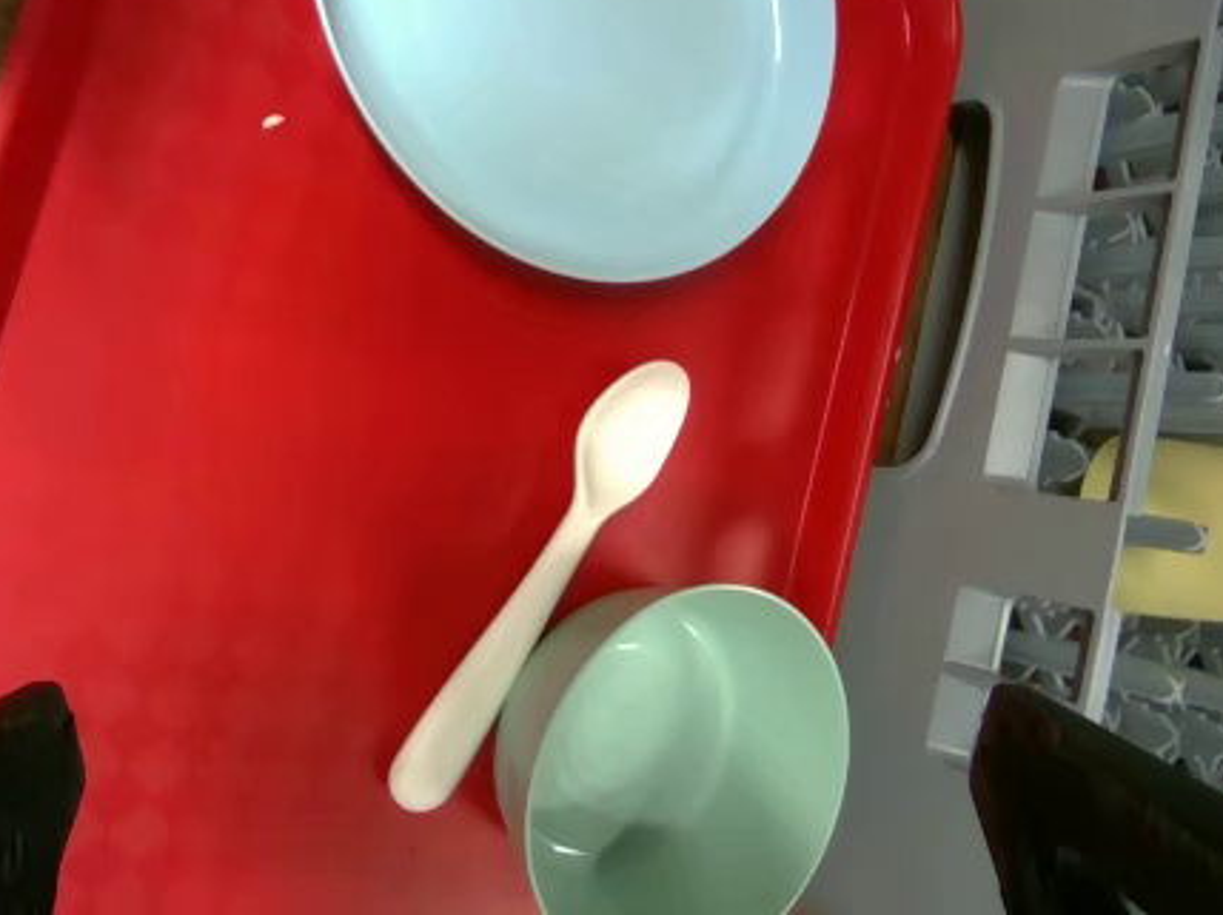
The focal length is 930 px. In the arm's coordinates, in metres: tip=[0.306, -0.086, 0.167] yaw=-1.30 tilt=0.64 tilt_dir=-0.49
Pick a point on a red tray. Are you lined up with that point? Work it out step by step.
Red tray: at (220, 497)
Spot straight below the gripper: (233, 520)
Error right in the image: about -0.003 m
Error up in the image: about 0.006 m
Image right, in the arm's axes = (cos(yaw), sin(yaw)) = (cos(-1.30), sin(-1.30)) = (0.267, -0.964)
Image up, in the arm's axes = (-sin(yaw), cos(yaw)) = (0.964, 0.267)
Move = error right * image right + error up * image up = -0.003 * (0.267, -0.964) + 0.006 * (0.964, 0.267) = (0.005, 0.004) m
Target = tip + move = (0.306, -0.086) + (0.005, 0.004) = (0.311, -0.082) m
Distance to move = sqrt(0.005^2 + 0.004^2) = 0.006 m
Lined up (within 0.02 m)? 0.006 < 0.02, so yes
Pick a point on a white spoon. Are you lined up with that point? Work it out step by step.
White spoon: at (637, 411)
Spot straight below the gripper: (233, 520)
Error right in the image: about 0.124 m
Error up in the image: about 0.031 m
Image right, in the arm's axes = (cos(yaw), sin(yaw)) = (cos(-1.30), sin(-1.30)) = (0.267, -0.964)
Image up, in the arm's axes = (-sin(yaw), cos(yaw)) = (0.964, 0.267)
Move = error right * image right + error up * image up = 0.124 * (0.267, -0.964) + 0.031 * (0.964, 0.267) = (0.063, -0.111) m
Target = tip + move = (0.306, -0.086) + (0.063, -0.111) = (0.369, -0.197) m
Distance to move = sqrt(0.063^2 + (-0.111)^2) = 0.128 m
Lined up (within 0.02 m)? 0.128 >= 0.02, so no
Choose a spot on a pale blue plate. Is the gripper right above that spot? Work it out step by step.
Pale blue plate: at (580, 29)
Spot straight below the gripper: (233, 520)
Error right in the image: about 0.103 m
Error up in the image: about 0.152 m
Image right, in the arm's axes = (cos(yaw), sin(yaw)) = (cos(-1.30), sin(-1.30)) = (0.267, -0.964)
Image up, in the arm's axes = (-sin(yaw), cos(yaw)) = (0.964, 0.267)
Move = error right * image right + error up * image up = 0.103 * (0.267, -0.964) + 0.152 * (0.964, 0.267) = (0.174, -0.059) m
Target = tip + move = (0.306, -0.086) + (0.174, -0.059) = (0.480, -0.145) m
Distance to move = sqrt(0.174^2 + (-0.059)^2) = 0.184 m
Lined up (within 0.02 m)? 0.184 >= 0.02, so no
